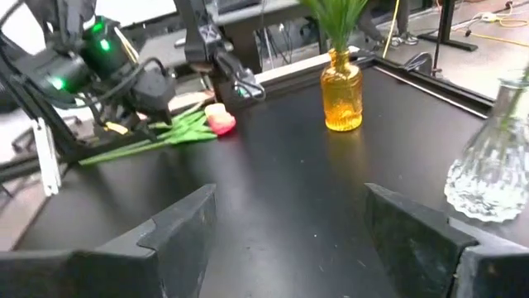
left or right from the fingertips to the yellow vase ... right
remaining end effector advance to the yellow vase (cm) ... 33.5
